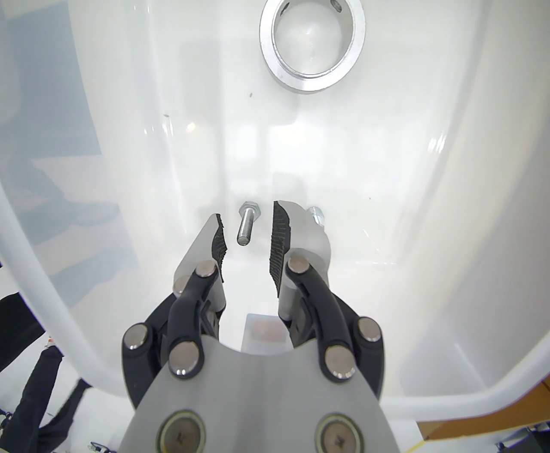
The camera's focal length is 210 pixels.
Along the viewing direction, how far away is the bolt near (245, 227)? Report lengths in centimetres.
13.7 centimetres
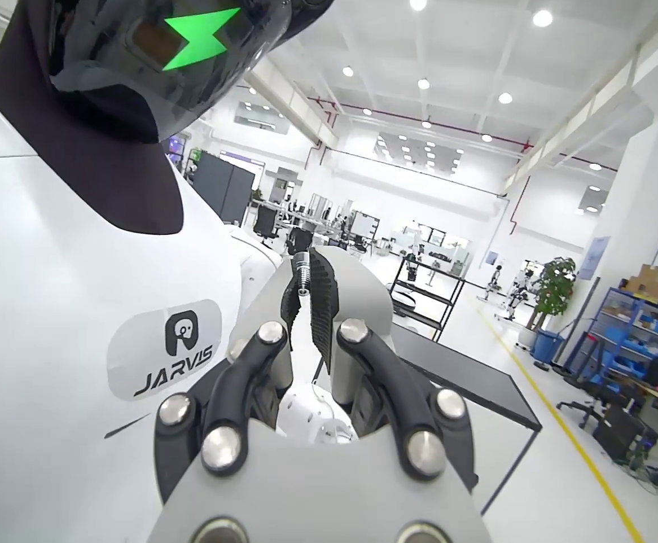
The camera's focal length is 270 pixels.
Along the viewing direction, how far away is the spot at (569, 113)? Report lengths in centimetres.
448.4 centimetres
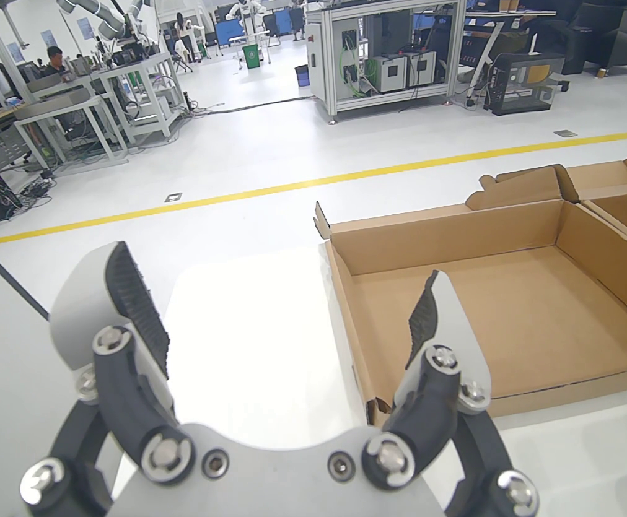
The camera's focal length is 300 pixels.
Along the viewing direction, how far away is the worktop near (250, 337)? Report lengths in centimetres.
36.6 centimetres
